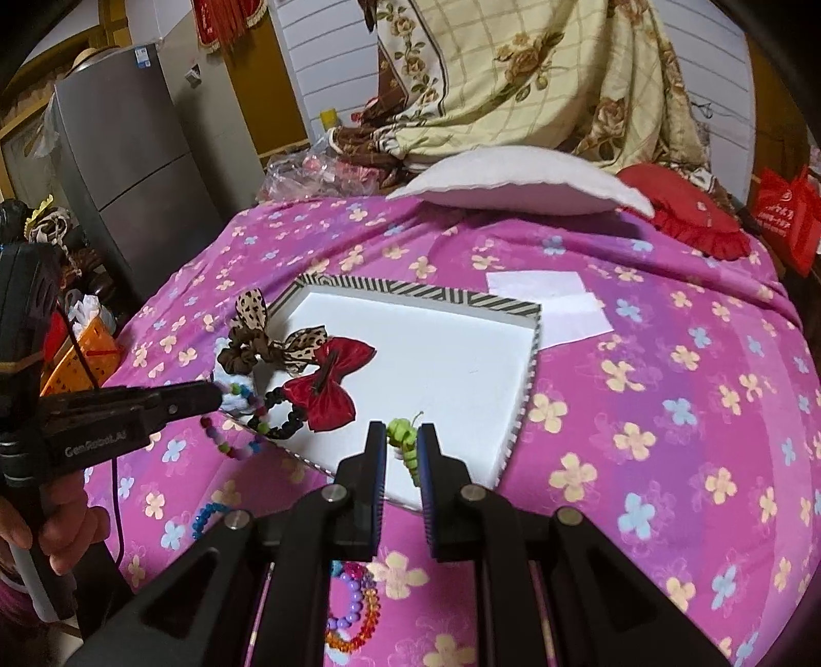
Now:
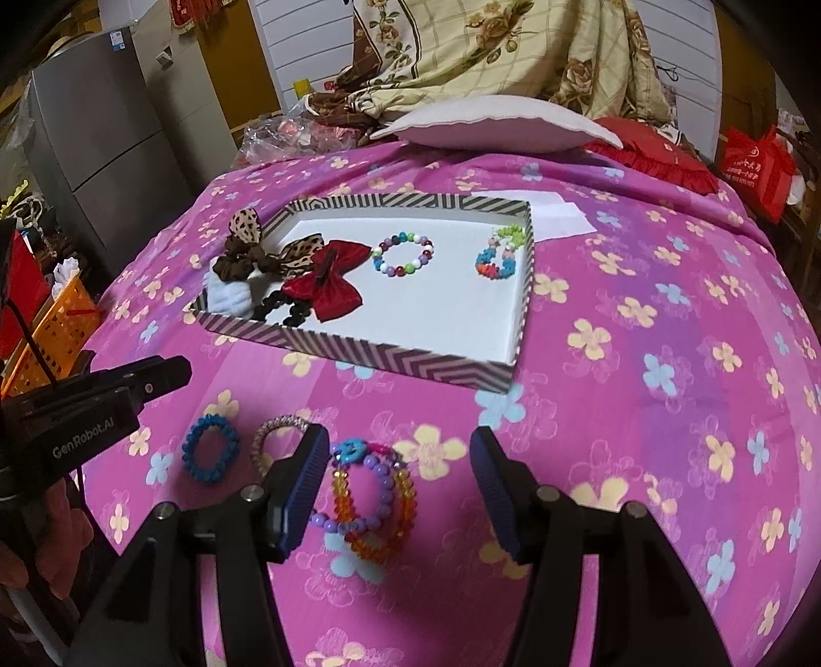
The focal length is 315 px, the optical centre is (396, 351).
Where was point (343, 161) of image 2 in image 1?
[362, 213]
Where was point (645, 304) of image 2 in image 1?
[646, 430]
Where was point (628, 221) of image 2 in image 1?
[649, 311]
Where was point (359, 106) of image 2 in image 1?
[384, 146]
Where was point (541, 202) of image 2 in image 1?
[558, 292]
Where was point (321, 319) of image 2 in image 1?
[314, 430]
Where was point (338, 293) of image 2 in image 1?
[332, 404]
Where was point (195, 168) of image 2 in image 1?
[224, 190]
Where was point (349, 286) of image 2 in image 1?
[345, 396]
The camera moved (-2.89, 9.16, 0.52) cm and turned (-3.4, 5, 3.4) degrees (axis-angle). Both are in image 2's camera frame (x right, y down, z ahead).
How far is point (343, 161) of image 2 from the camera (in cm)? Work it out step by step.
Match in image 1: (362, 213)
Lens distortion: too large to triangulate
Depth ≈ 59.8 cm
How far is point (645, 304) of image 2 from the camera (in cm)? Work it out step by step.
Match in image 1: (646, 430)
Lens distortion: too large to triangulate
Depth ≈ 23.2 cm
